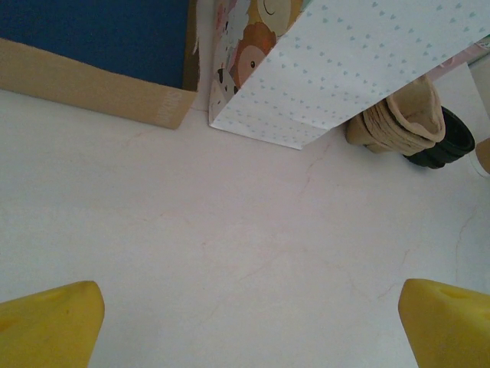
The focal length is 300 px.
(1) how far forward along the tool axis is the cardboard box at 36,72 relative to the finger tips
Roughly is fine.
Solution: 6 in.
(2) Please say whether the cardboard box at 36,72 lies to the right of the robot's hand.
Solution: No.
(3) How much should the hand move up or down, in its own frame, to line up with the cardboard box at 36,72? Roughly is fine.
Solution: Up by 2 in.
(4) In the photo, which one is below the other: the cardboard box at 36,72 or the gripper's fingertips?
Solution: The gripper's fingertips.
